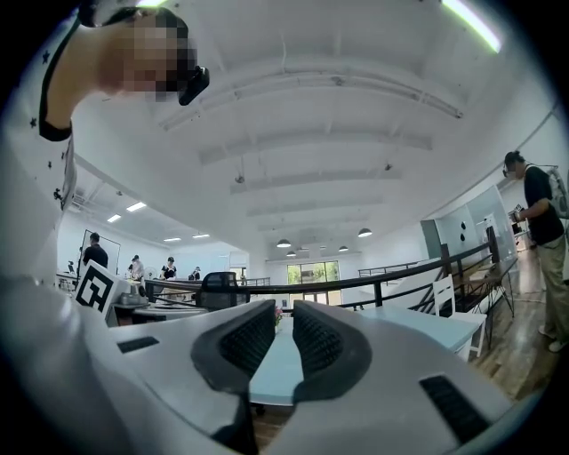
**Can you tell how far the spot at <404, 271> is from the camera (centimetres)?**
~102.6cm

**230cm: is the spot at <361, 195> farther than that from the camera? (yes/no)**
Yes

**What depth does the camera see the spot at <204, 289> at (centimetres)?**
~102.1cm

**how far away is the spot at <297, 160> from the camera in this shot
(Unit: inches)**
~119.5in

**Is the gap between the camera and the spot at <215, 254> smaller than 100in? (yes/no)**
No

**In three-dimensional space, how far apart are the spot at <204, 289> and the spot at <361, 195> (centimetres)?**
~528.2cm

